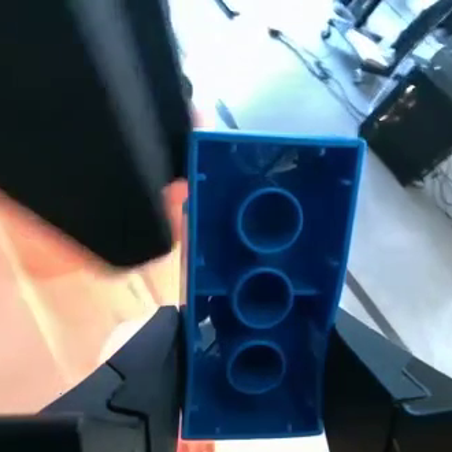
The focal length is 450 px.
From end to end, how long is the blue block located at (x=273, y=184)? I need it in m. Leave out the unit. 0.062
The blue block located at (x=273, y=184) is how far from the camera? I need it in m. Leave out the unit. 0.085
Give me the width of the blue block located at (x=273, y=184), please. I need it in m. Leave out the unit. 0.030
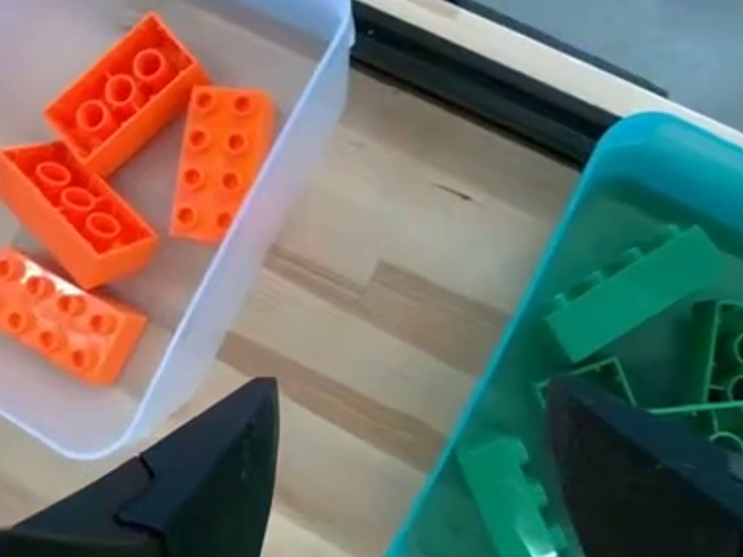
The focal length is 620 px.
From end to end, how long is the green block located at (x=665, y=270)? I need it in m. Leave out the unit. 0.066
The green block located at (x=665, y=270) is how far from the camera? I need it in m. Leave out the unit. 0.224
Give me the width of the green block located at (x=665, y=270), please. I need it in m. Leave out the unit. 0.023
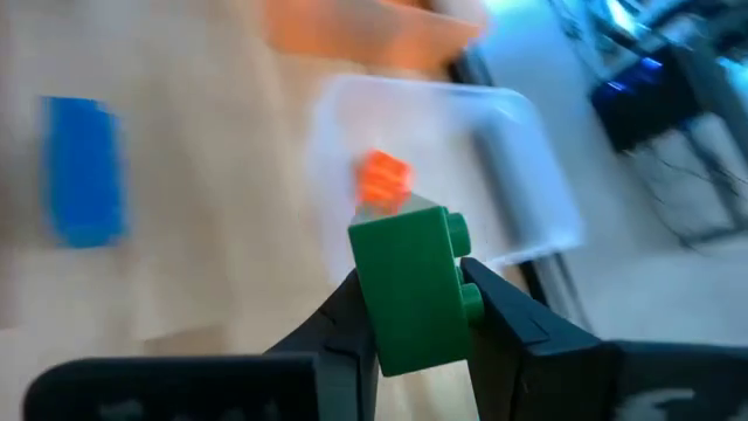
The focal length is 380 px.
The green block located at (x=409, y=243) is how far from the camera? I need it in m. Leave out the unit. 0.076
